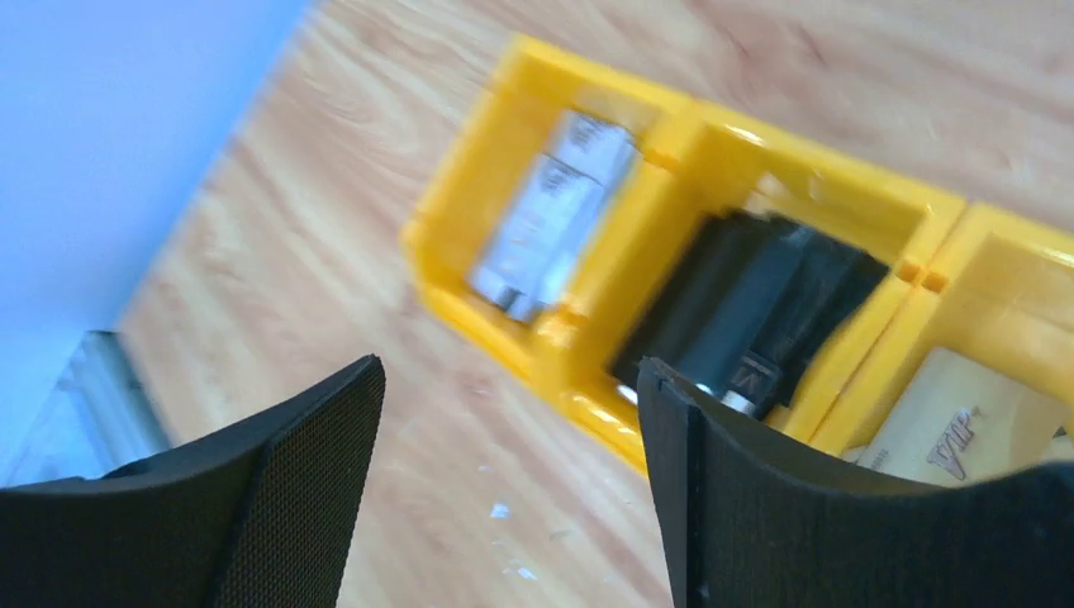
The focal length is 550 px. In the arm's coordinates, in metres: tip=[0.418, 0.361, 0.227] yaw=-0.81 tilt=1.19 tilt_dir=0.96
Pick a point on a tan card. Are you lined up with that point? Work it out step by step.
Tan card: pixel (964, 424)
Going straight down, the gripper lands at: (671, 414)
Gap right in the image ≈ 0.135 m
Gap up in the image ≈ -0.010 m
Image right, in the arm's axes = (cos(yaw), sin(yaw)) = (cos(-0.81), sin(-0.81)) = (0.689, -0.724)
Image up, in the arm's axes = (-sin(yaw), cos(yaw)) = (0.724, 0.689)
Move = gap right × image right + gap up × image up = 0.135 × (0.689, -0.724) + (-0.010) × (0.724, 0.689) = (0.086, -0.105) m
New position = tip + move = (0.418, 0.361) + (0.086, -0.105) = (0.504, 0.256) m
Distance to move = √(0.086² + (-0.105)²) = 0.136 m
Lined up (within 0.02 m)? 0.136 ≥ 0.02, so no
